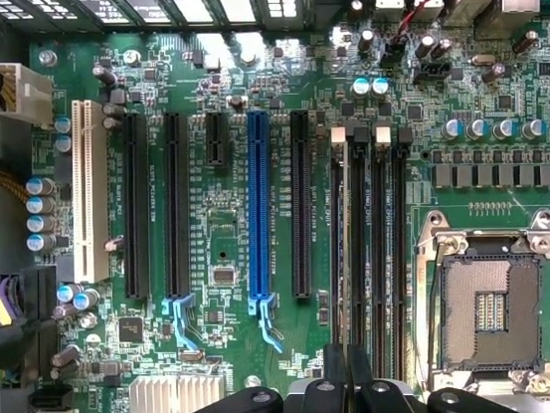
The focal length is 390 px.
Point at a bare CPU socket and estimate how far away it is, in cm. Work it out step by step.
Location: (491, 310)
Edges: (491, 257), (491, 369)
Size in pixels = 369 − 257 = 112 px
Real size ≈ 5.7 cm
Distance = focal length × real size ÷ size in pixels = 390 × 5.7 ÷ 112 = 19.8 cm
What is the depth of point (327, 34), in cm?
19.8
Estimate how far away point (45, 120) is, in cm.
19.1
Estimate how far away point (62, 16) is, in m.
0.180
